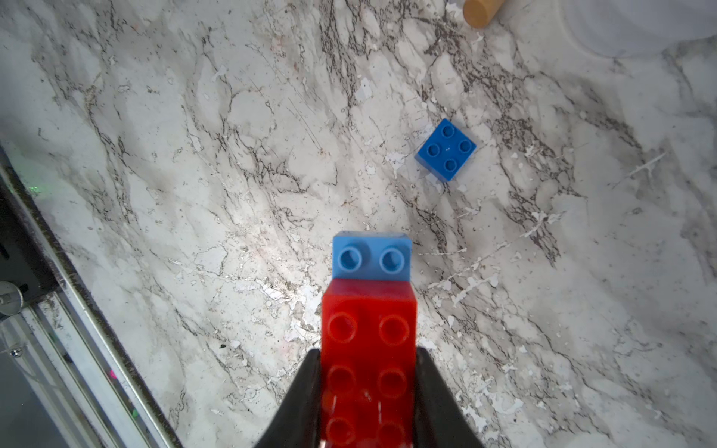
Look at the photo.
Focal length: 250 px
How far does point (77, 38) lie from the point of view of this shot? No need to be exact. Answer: About 213 mm.
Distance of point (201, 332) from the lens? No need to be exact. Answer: That's 231 mm.
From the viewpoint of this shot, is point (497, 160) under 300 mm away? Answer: Yep
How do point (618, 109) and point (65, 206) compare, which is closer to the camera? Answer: I'd say point (618, 109).
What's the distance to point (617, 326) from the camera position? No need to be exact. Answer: It's about 209 mm away.
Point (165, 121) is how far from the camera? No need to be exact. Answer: It's roughly 215 mm from the lens.
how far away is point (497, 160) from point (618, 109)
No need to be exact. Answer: Estimated: 98 mm.
